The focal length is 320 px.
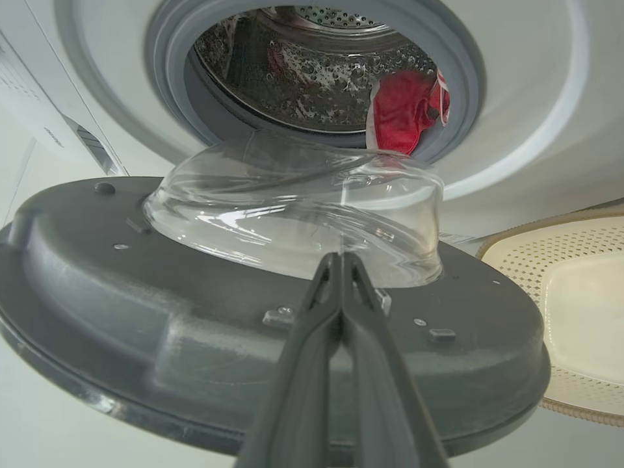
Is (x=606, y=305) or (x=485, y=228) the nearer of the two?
(x=606, y=305)

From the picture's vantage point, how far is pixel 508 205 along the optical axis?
1.578 feet

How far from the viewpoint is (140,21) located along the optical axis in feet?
0.95

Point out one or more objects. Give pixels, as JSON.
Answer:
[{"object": "steel drum", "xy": [303, 78]}]

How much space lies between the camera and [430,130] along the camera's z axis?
392 mm

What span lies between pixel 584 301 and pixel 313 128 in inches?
18.92

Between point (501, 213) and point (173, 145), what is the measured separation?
0.51 m

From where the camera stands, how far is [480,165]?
40.7 centimetres

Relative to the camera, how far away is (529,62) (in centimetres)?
26.1

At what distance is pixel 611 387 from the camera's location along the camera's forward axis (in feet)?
1.22

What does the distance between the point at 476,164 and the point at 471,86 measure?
0.14 m

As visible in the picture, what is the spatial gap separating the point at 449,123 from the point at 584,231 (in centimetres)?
24.5

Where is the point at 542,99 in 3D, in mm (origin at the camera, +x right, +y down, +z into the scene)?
(211, -124, 290)

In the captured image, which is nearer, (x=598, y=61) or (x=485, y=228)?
(x=598, y=61)

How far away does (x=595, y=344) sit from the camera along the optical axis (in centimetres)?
41.9

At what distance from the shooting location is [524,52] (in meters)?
0.25

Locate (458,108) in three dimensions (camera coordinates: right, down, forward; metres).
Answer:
(0.148, -0.127, 0.328)

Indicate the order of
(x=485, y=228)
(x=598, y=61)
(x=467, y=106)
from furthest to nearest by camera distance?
1. (x=485, y=228)
2. (x=467, y=106)
3. (x=598, y=61)
